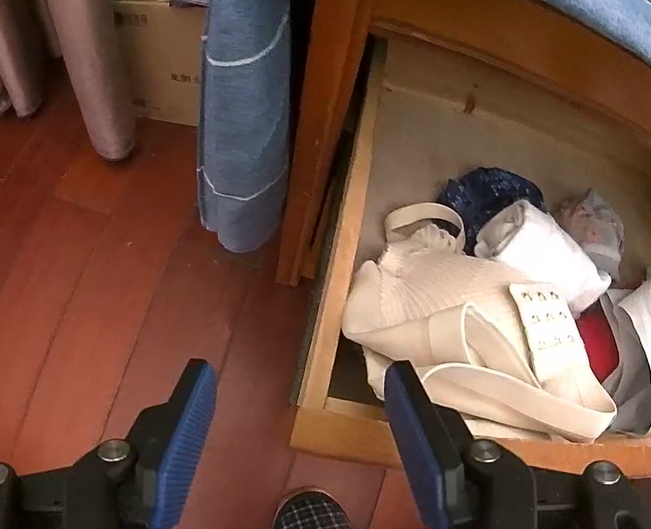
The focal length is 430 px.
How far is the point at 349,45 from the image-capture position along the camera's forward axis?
209 millimetres

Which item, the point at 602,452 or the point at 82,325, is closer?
the point at 602,452

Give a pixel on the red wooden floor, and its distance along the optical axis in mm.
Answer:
(30, 262), 510 mm

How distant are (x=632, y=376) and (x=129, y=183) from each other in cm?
64.1

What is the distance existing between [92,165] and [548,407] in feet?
2.168

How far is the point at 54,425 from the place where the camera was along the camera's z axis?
0.439 m

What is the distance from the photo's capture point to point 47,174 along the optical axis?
0.563 metres

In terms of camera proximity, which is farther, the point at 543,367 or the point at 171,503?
the point at 543,367

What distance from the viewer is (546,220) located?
0.792 ft

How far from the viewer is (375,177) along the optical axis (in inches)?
12.65

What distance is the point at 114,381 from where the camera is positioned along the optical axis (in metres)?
0.476

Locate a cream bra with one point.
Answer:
[430,310]

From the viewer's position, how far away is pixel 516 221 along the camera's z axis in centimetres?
24.5

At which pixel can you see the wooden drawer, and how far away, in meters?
(341, 262), 0.220 meters

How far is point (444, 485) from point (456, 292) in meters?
0.146

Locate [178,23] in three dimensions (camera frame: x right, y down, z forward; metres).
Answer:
(-0.178, -0.298, 0.441)

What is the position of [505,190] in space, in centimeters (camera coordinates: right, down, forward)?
(14.0, -5.6, 30.5)

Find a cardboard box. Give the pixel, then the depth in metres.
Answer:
(154, 55), 0.495 metres

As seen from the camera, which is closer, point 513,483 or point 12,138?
point 513,483

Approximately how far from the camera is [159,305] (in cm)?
52.1

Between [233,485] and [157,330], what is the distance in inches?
8.58
